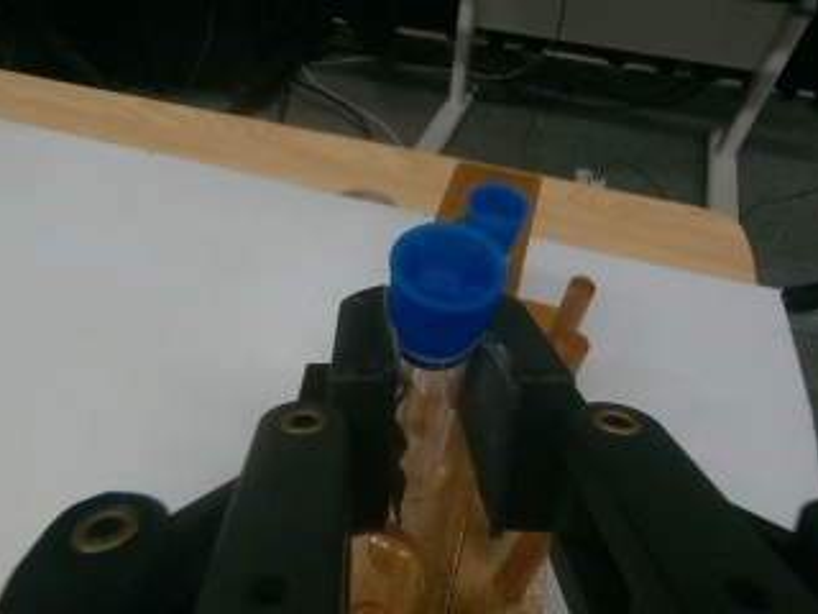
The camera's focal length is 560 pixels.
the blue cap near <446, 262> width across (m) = 0.014
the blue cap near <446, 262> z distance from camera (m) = 0.072
